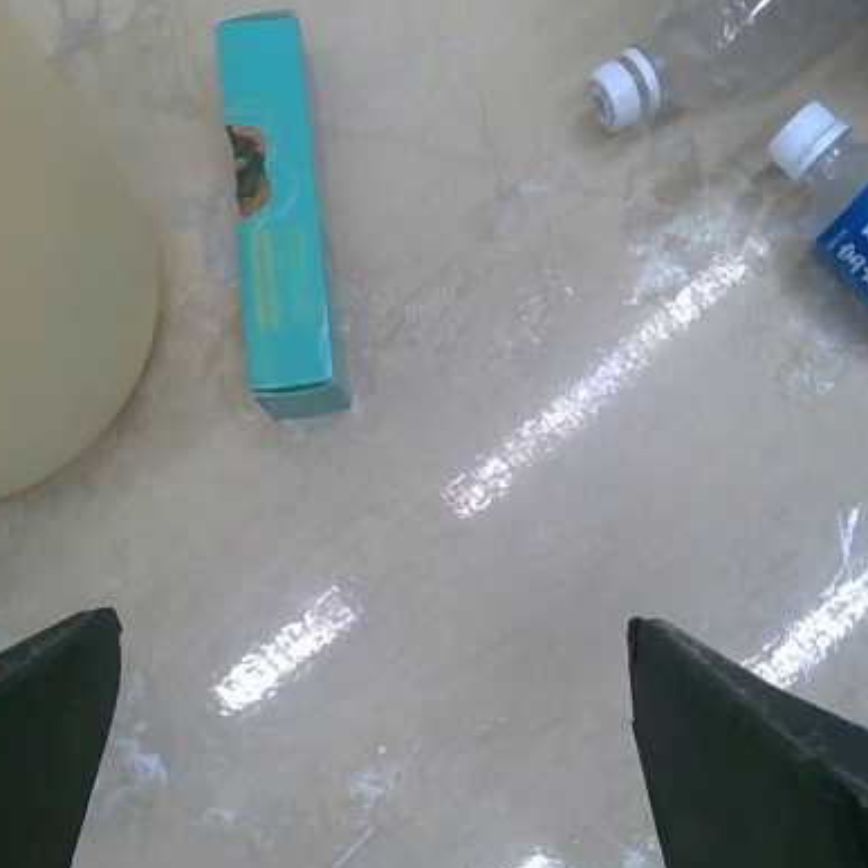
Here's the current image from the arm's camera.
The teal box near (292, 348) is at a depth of 39.1 cm.
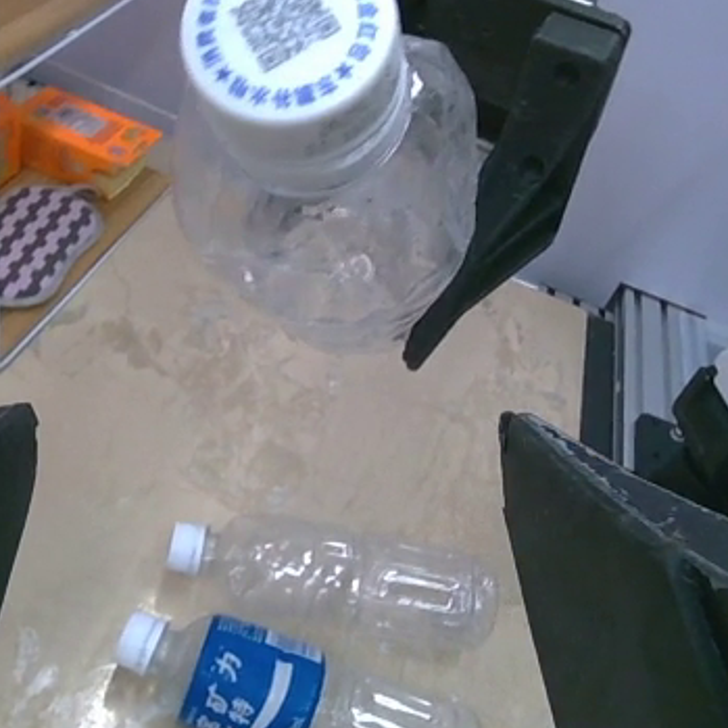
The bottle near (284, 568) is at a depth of 53.0 cm.
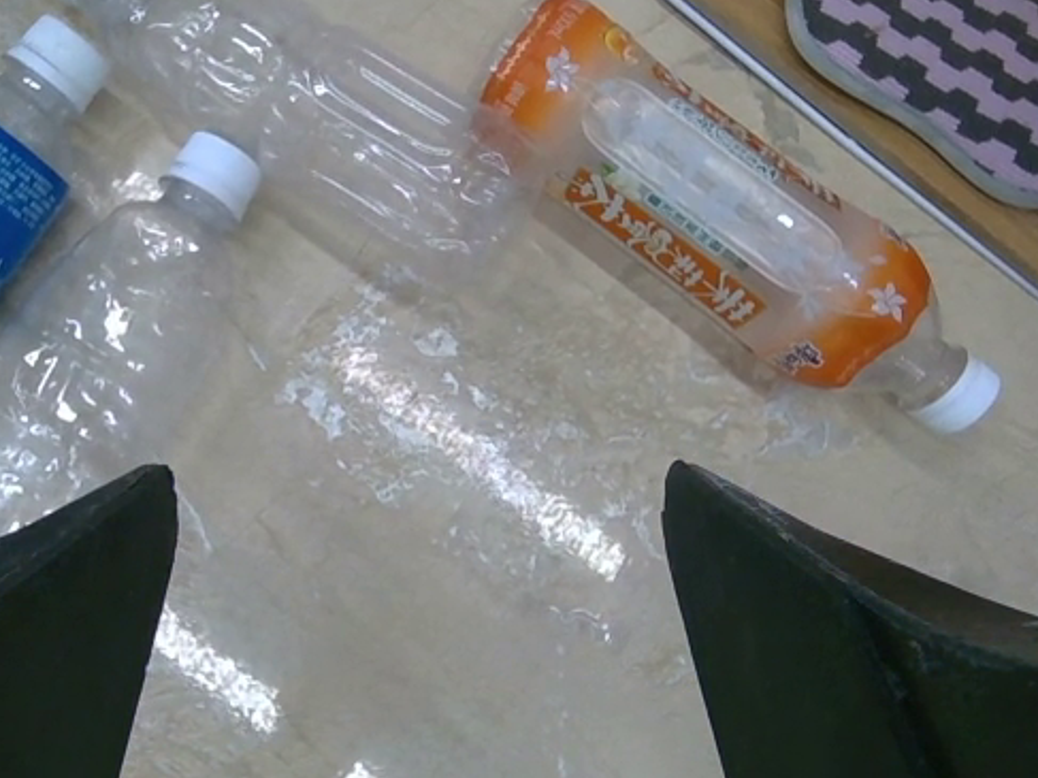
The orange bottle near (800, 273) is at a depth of 28.9 cm.
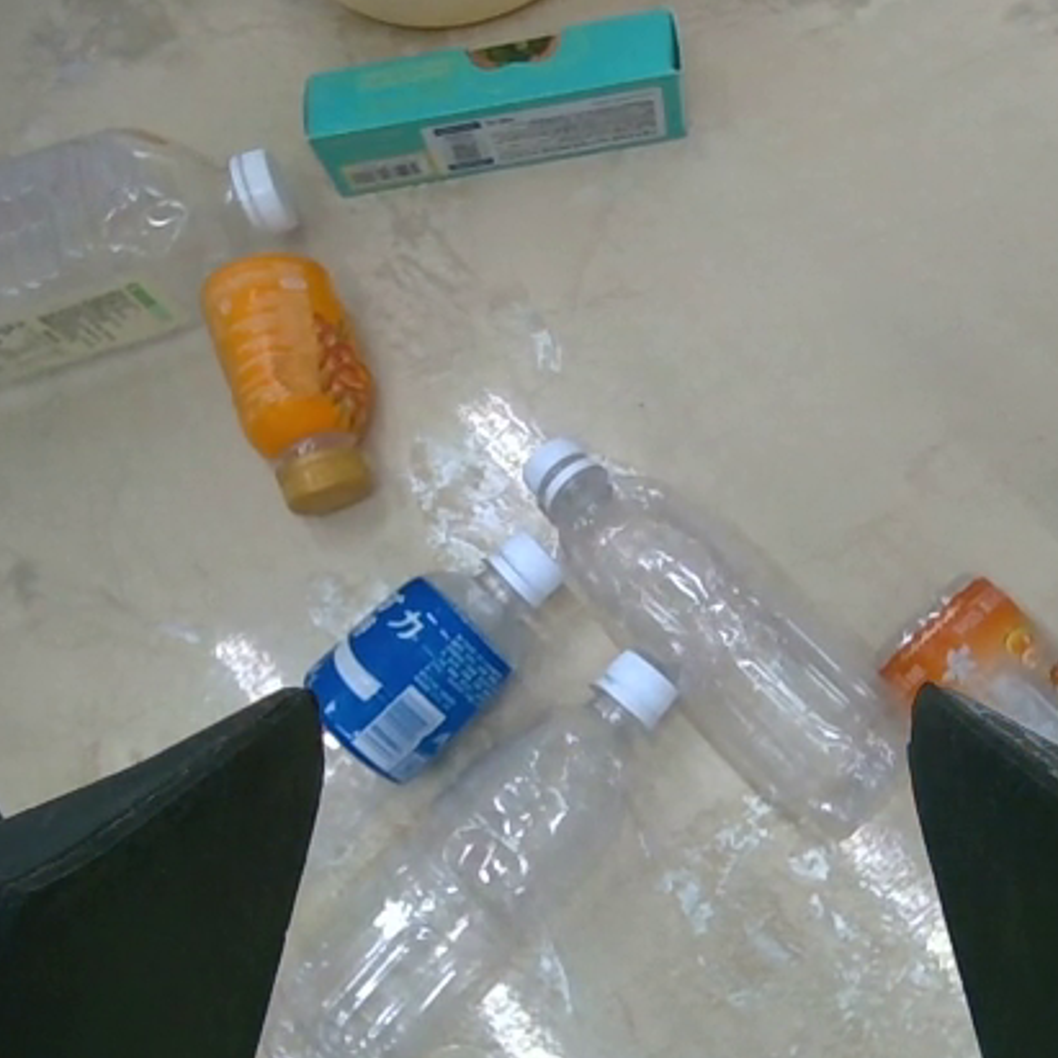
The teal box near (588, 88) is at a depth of 48.4 cm.
